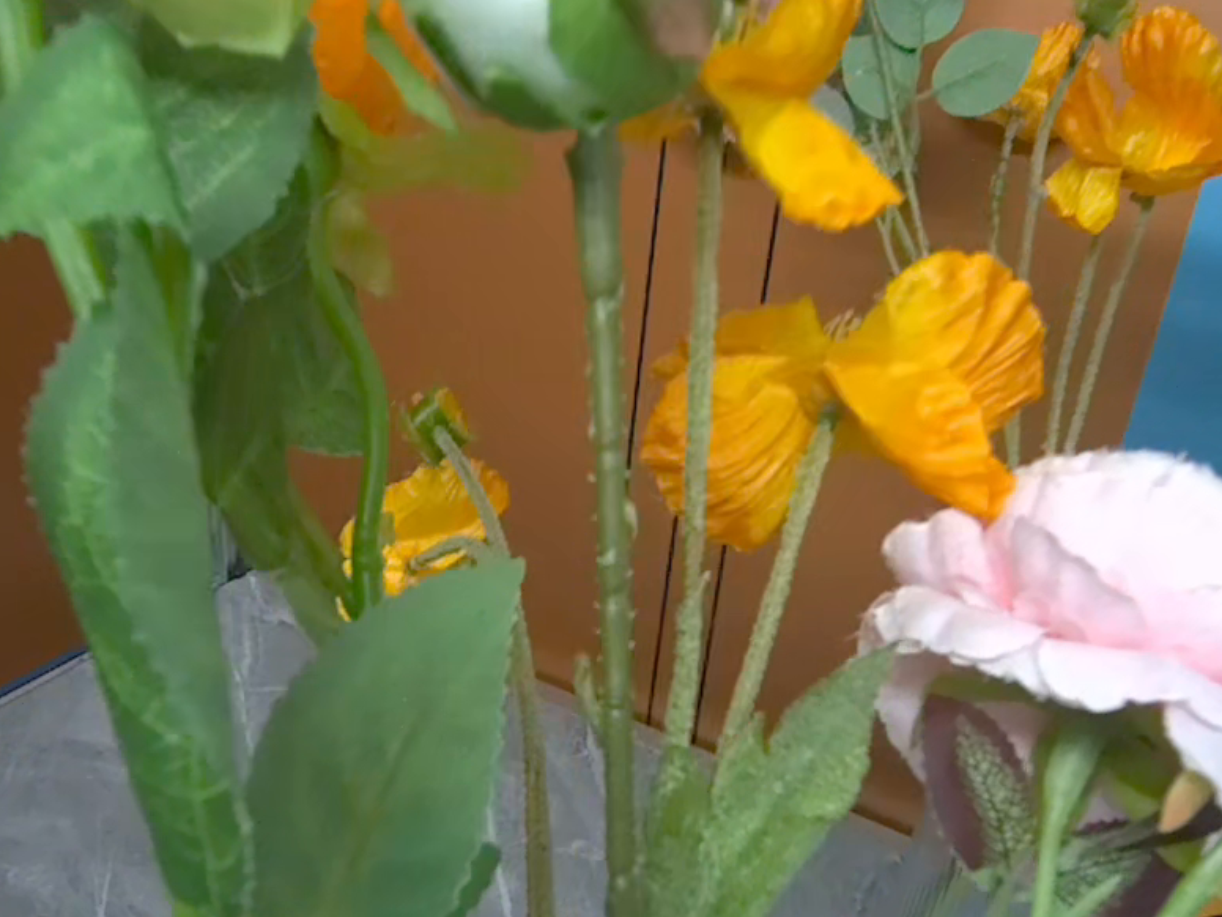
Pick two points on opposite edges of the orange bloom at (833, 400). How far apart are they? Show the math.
Real size ≈ 5.6 cm
Endpoints: (712, 416), (1041, 375)
Apparent size = √((1041 − 712)² + (416 − 375)²) = 332 px
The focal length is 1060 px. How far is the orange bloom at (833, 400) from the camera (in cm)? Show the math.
Depth = focal length × real size / apparent size = 1060 × 5.6 / 332 = 17.9 cm
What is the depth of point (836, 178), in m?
0.141
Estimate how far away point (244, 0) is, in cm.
11.1
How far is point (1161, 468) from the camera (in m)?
0.155
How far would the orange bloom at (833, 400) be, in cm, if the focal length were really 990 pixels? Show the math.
Depth = focal length × real size / apparent size = 990 × 5.6 / 332 = 16.7 cm
